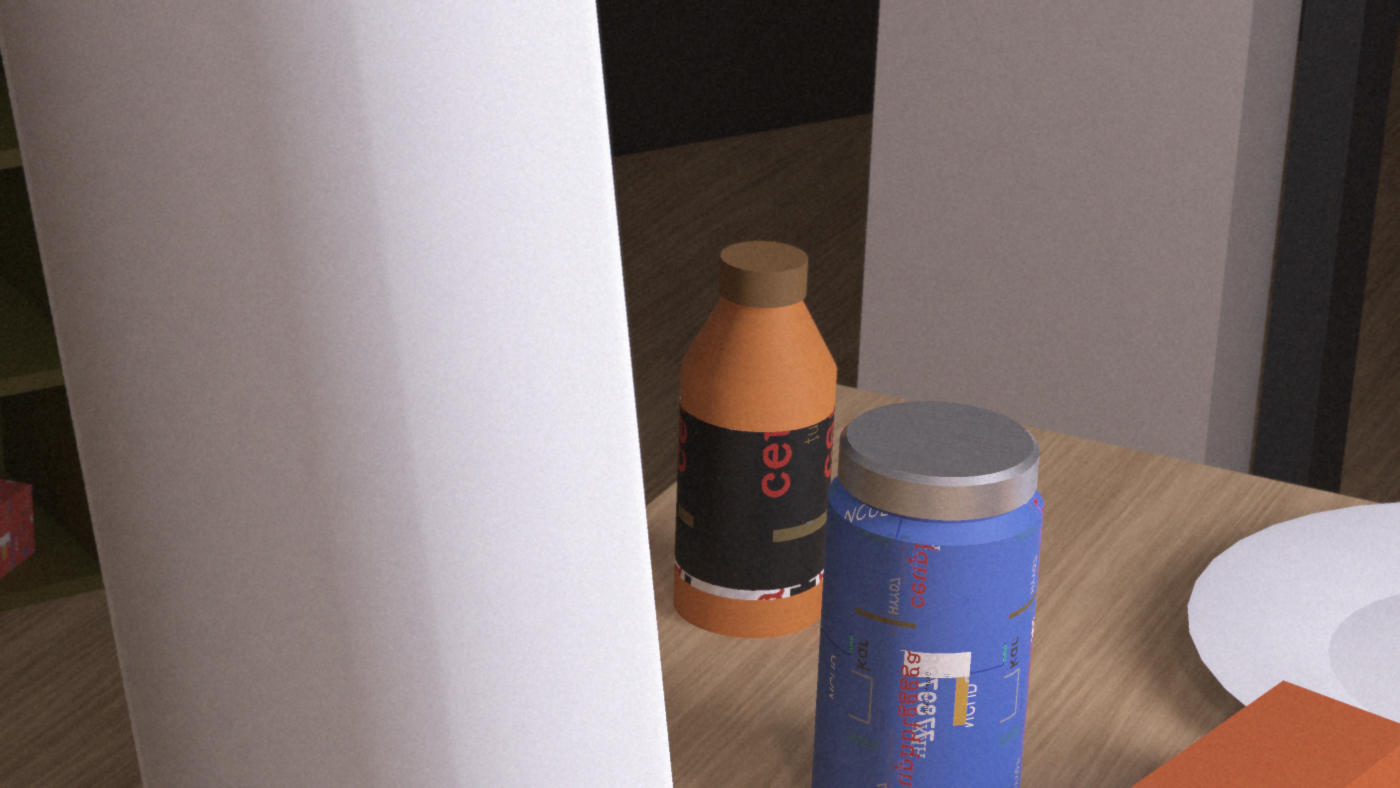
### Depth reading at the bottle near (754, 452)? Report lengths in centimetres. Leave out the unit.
108.3

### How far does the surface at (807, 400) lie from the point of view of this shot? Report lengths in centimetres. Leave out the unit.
108.2

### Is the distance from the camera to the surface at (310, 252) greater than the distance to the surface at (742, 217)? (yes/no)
No.

